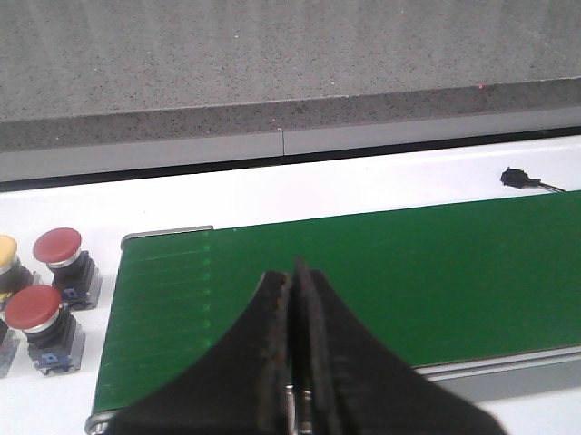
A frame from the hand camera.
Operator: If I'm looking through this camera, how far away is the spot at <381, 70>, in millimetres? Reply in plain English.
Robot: Seen from the camera, the spot at <381, 70> lies at a depth of 562mm.
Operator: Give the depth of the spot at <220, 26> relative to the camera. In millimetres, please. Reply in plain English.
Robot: The spot at <220, 26> sits 666mm from the camera.
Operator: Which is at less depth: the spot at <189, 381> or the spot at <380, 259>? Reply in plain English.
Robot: In the comparison between the spot at <189, 381> and the spot at <380, 259>, the closer to the camera is the spot at <189, 381>.
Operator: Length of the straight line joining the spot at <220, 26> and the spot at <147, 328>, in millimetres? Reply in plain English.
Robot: The actual distance between the spot at <220, 26> and the spot at <147, 328> is close to 487mm.
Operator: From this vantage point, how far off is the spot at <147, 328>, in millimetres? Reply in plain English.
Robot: The spot at <147, 328> is at a depth of 327mm.
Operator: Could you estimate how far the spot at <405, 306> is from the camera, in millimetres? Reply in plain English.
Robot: Seen from the camera, the spot at <405, 306> lies at a depth of 338mm.
